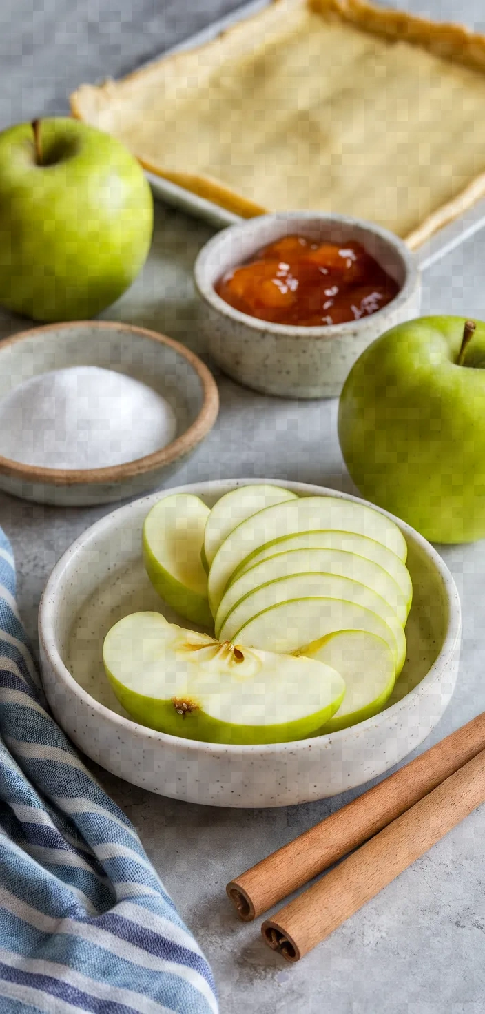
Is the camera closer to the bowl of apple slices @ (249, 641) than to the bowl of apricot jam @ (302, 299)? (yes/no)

Yes

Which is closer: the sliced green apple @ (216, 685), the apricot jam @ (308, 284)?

sliced green apple

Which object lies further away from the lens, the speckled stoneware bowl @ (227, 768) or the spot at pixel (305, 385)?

spot at pixel (305, 385)

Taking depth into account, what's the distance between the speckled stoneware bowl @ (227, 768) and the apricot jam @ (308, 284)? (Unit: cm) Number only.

29.0

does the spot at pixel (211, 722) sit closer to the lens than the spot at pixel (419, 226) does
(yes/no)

Yes

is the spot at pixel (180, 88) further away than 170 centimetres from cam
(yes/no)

No

